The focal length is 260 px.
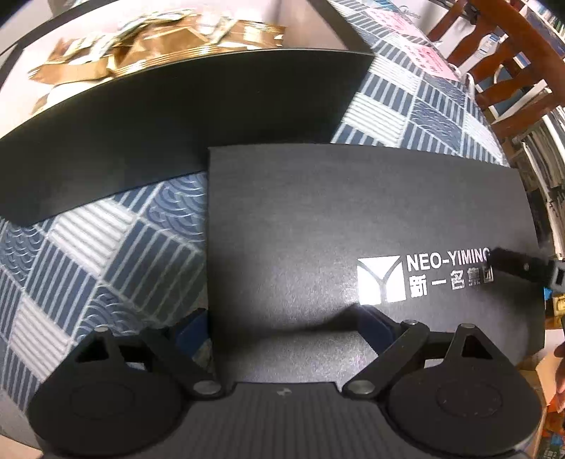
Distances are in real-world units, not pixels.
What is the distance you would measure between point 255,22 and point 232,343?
0.309 meters

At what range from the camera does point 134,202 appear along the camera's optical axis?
19.0cm

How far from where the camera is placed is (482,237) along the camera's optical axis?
6.57 inches

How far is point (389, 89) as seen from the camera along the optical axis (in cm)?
26.6

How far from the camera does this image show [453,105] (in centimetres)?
28.5

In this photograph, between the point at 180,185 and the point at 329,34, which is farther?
the point at 180,185

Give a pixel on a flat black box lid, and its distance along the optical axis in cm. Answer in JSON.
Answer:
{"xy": [335, 218], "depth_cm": 15.6}

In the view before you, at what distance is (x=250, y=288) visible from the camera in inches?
5.70

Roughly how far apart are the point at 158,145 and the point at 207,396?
0.152 metres

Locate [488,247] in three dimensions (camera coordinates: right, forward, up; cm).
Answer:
(16.7, 16.6, 0.1)

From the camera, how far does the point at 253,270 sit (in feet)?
0.481

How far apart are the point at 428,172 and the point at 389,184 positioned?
3.9cm

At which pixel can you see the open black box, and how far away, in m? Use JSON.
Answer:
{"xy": [176, 116], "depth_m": 0.129}

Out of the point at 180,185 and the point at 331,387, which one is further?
the point at 180,185

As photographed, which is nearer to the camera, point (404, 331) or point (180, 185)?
point (404, 331)

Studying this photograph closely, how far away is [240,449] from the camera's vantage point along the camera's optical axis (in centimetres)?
3.9

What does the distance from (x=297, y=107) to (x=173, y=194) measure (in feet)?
0.381

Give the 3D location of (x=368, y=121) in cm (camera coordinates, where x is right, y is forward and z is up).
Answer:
(8.9, 24.3, 13.1)

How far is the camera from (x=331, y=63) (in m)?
0.117
